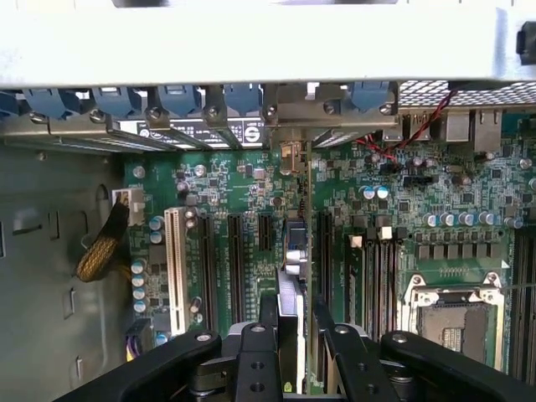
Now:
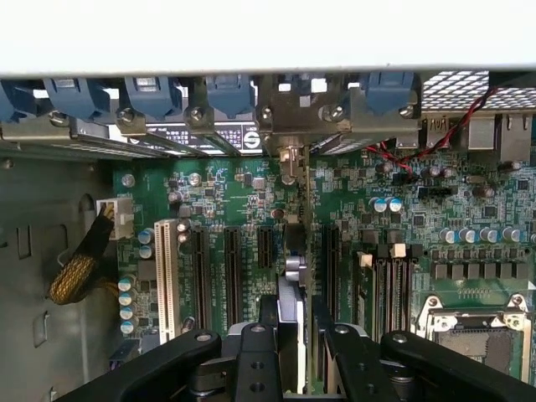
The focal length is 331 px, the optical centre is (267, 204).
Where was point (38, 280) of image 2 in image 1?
[65, 260]
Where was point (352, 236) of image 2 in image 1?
[343, 221]
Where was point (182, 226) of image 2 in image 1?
[189, 213]
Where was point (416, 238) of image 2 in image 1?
[402, 222]
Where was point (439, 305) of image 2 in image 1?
[422, 283]
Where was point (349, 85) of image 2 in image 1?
[340, 87]
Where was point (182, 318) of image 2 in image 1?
[190, 298]
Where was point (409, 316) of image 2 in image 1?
[395, 293]
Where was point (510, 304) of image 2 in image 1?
[486, 281]
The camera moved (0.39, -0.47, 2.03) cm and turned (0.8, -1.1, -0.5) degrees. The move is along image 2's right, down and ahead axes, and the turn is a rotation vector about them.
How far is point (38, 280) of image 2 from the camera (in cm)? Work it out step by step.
Match in image 1: (65, 260)
Lens distortion: small
Corrected for the turn = (65, 260) rotated by (-0.8, 1.1, 0.5) degrees = (73, 262)
Disparity in x = 73 - 38 = 35 px
Pixels from centre = 73 - 267 = -194 px
Depth = (focal length * move right - pixels from centre * move ahead) / disparity = (331 * 0.39 - (-194) * 2.03) / 35 = (129.09 - (-393.82)) / 35 = 522.91 / 35 = 14.9 cm
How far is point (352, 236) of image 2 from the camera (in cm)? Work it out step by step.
Match in image 1: (343, 221)
Lens distortion: small
Corrected for the turn = (343, 221) rotated by (-0.8, 1.1, 0.5) degrees = (350, 226)
Disparity in y = 226 - 236 = -10 px
Pixels from centre = 226 - 204 = 22 px
Depth = (focal length * move down - pixels from centre * move ahead) / disparity = (331 * (-0.47) - 22 * 2.03) / (-10) = (-155.57 - 44.66) / (-10) = -200.23 / (-10) = 20.0 cm
